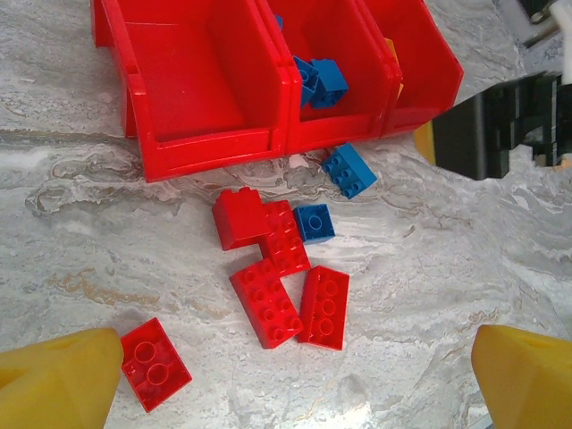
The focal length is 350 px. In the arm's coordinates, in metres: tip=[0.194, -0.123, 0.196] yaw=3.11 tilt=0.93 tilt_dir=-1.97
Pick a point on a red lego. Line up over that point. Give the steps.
Red lego: pixel (326, 288)
Going straight down, the gripper lands at: (183, 357)
Error right in the picture ≈ 0.109 m
Error up in the picture ≈ 0.055 m
Picture right, in the arm's axes = (cos(yaw), sin(yaw)) = (cos(3.11), sin(3.11)) = (-1.000, 0.032)
Picture up, in the arm's axes = (-sin(yaw), cos(yaw)) = (-0.032, -1.000)
Move = error right × picture right + error up × picture up = 0.109 × (-1.000, 0.032) + 0.055 × (-0.032, -1.000) = (-0.111, -0.052) m
Goal = tip + move = (0.194, -0.123) + (-0.111, -0.052) = (0.083, -0.175) m
Length of the move = √((-0.111)² + (-0.052)²) = 0.123 m
Already lined up (within 0.02 m)? 0.123 ≥ 0.02, so no
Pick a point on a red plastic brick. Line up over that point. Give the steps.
Red plastic brick: pixel (154, 368)
Going straight down, the gripper lands at: (183, 357)
Error right in the picture ≈ -0.021 m
Error up in the picture ≈ -0.008 m
Picture right, in the arm's axes = (cos(yaw), sin(yaw)) = (cos(3.11), sin(3.11)) = (-1.000, 0.032)
Picture up, in the arm's axes = (-sin(yaw), cos(yaw)) = (-0.032, -1.000)
Move = error right × picture right + error up × picture up = -0.021 × (-1.000, 0.032) + (-0.008) × (-0.032, -1.000) = (0.021, 0.007) m
Goal = tip + move = (0.194, -0.123) + (0.021, 0.007) = (0.215, -0.116) m
Length of the move = √(0.021² + 0.007²) = 0.022 m
Already lined up (within 0.02 m)? 0.022 ≥ 0.02, so no
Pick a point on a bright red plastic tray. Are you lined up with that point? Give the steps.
Bright red plastic tray: pixel (211, 80)
Going straight down, the gripper lands at: (183, 357)
Error right in the picture ≈ -0.004 m
Error up in the picture ≈ 0.249 m
Picture right, in the arm's axes = (cos(yaw), sin(yaw)) = (cos(3.11), sin(3.11)) = (-1.000, 0.032)
Picture up, in the arm's axes = (-sin(yaw), cos(yaw)) = (-0.032, -1.000)
Move = error right × picture right + error up × picture up = -0.004 × (-1.000, 0.032) + 0.249 × (-0.032, -1.000) = (-0.004, -0.249) m
Goal = tip + move = (0.194, -0.123) + (-0.004, -0.249) = (0.190, -0.372) m
Length of the move = √((-0.004)² + (-0.249)²) = 0.249 m
Lined up (within 0.02 m)? 0.249 ≥ 0.02, so no
